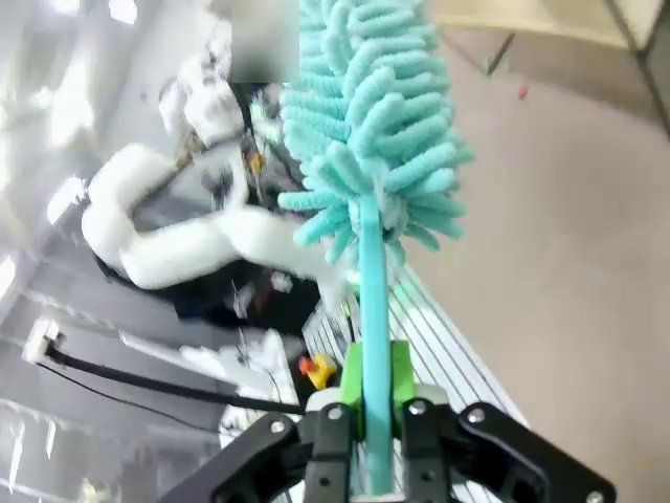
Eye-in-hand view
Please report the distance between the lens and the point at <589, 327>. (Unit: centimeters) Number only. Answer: 35
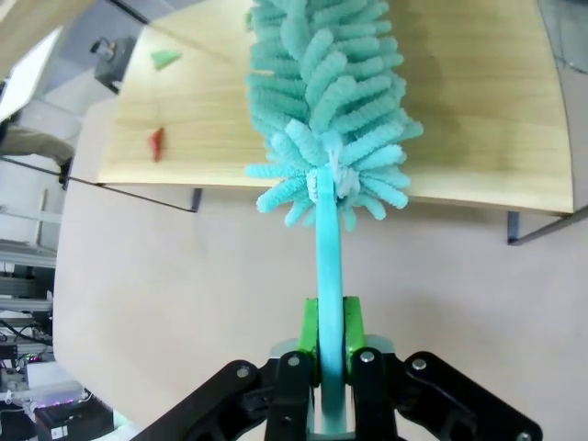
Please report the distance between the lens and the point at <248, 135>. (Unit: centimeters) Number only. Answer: 22
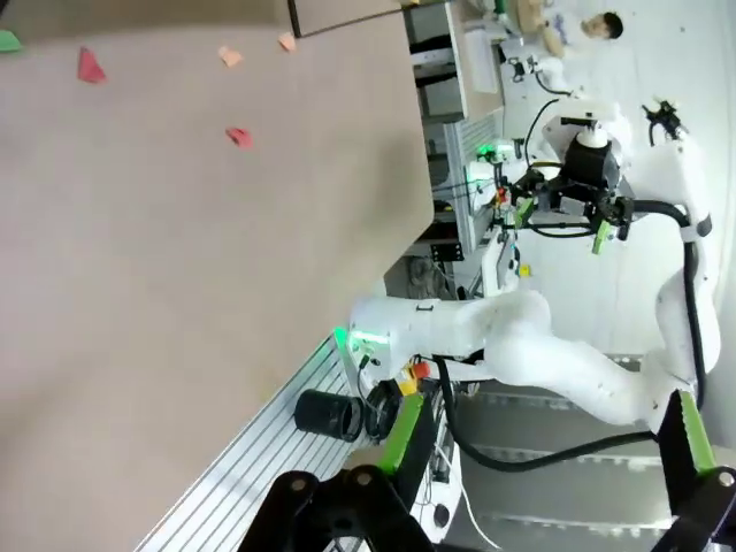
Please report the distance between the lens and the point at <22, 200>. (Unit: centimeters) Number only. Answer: 21
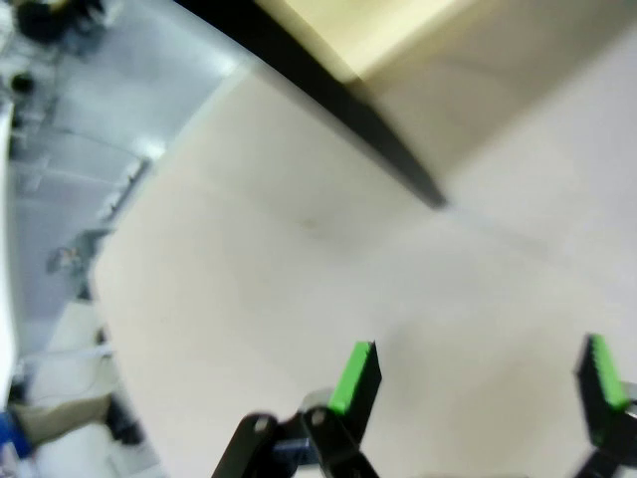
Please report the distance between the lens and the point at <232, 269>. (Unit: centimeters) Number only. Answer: 26
